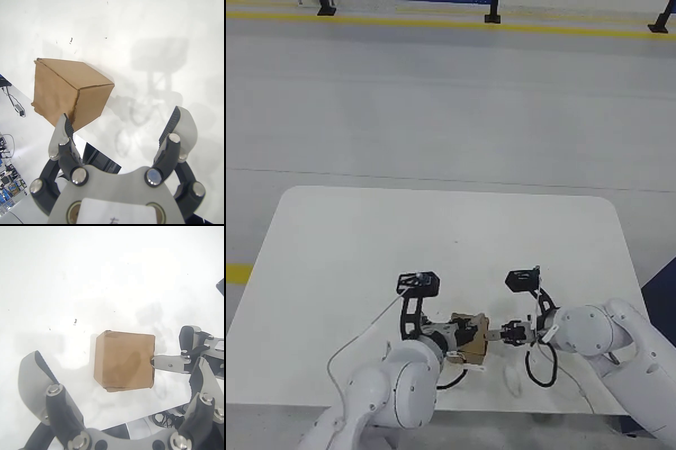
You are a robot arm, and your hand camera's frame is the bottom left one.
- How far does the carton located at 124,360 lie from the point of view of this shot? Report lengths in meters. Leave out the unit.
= 0.190
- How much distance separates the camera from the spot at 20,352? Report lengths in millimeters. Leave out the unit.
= 234
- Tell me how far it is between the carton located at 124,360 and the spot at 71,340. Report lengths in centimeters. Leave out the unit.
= 11.5
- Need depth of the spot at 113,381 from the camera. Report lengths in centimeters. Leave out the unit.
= 18.4
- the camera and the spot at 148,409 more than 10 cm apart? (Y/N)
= Y
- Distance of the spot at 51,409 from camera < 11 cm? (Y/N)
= Y
